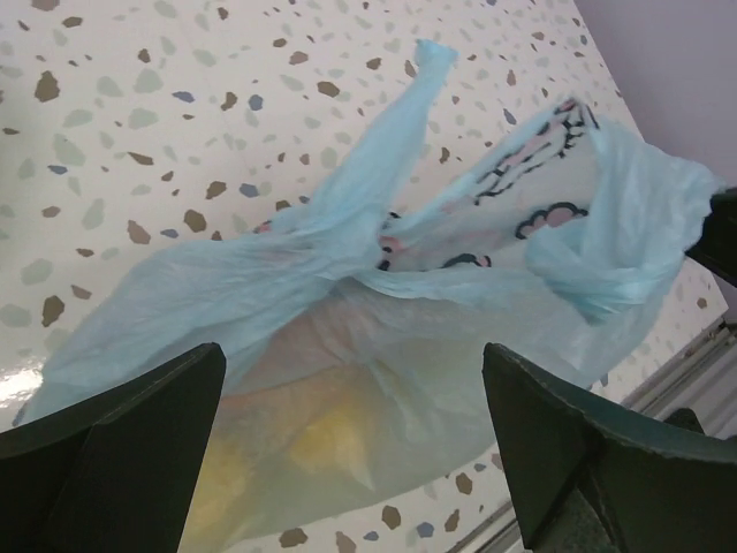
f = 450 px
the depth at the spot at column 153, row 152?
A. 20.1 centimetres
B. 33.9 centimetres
B.
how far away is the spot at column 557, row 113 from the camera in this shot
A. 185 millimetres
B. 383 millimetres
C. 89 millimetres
A.
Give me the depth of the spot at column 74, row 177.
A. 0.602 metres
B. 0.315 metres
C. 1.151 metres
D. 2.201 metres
B.
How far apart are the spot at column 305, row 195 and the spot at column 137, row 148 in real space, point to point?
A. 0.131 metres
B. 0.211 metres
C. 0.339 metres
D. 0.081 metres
A.
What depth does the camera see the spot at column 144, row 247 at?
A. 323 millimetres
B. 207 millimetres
A.
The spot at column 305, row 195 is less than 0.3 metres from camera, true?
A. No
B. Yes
A.
